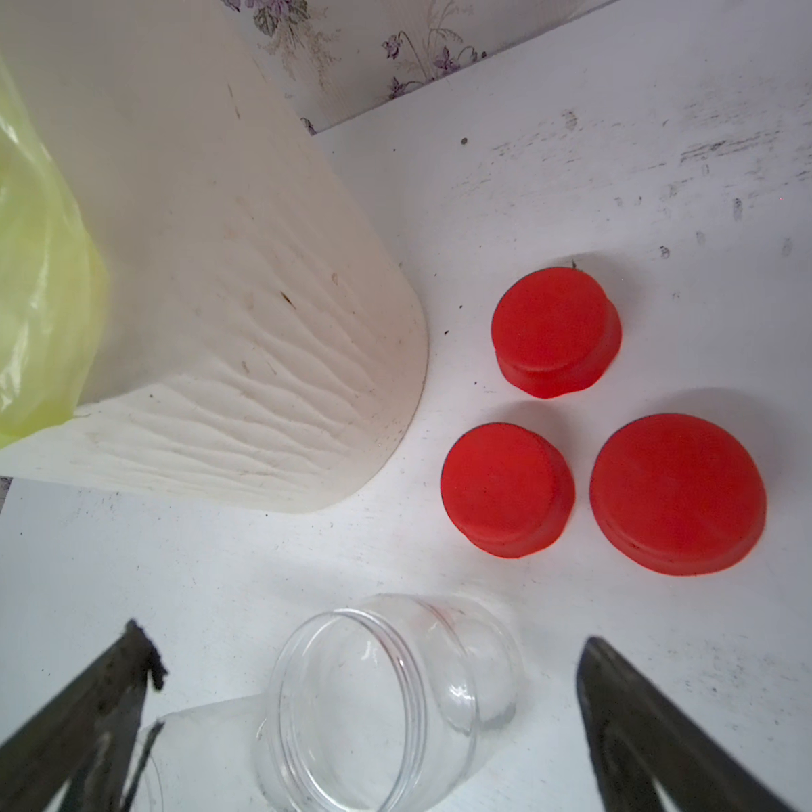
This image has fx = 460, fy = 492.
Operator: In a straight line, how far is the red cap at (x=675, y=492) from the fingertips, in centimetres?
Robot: 18.1 cm from the fingertips.
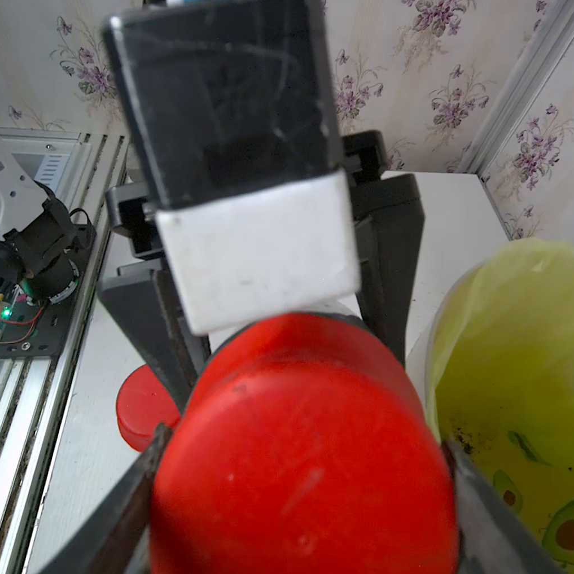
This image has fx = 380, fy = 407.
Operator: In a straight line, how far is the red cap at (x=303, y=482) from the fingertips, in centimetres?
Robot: 3.0 cm from the fingertips.
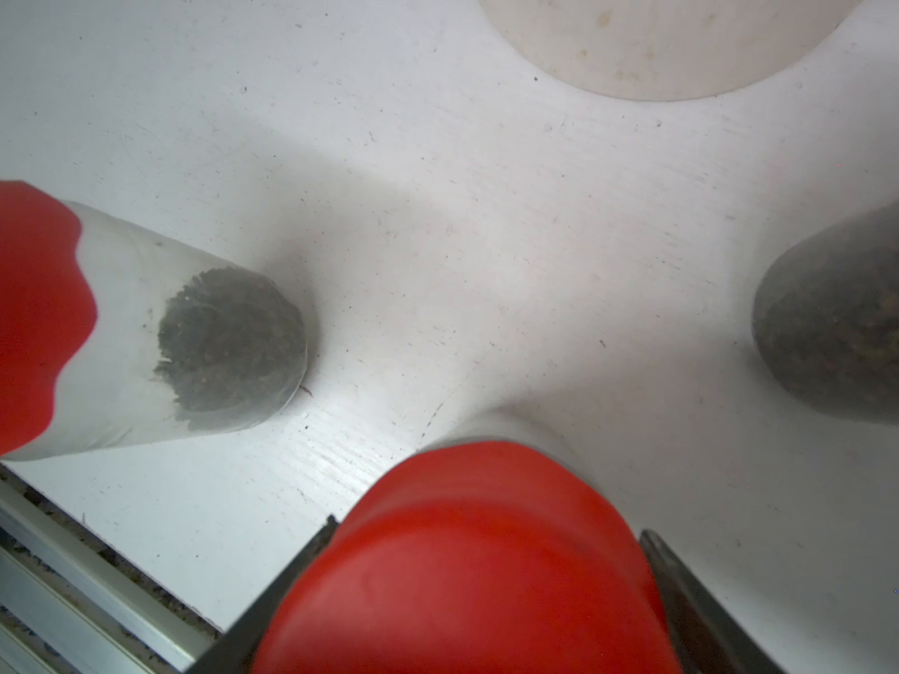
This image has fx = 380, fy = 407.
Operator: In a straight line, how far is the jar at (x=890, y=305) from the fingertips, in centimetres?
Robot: 12.1 cm from the fingertips.
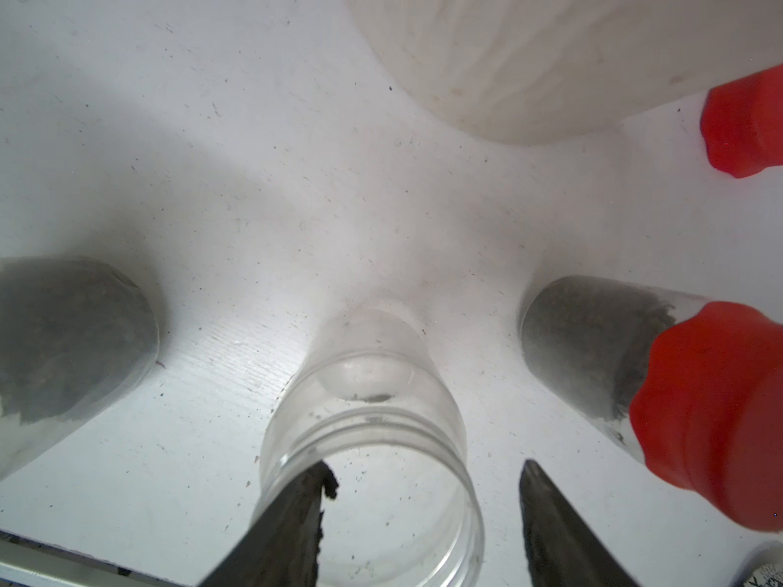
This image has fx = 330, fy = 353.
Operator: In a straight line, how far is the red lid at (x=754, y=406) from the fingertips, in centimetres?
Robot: 9.8 cm from the fingertips.
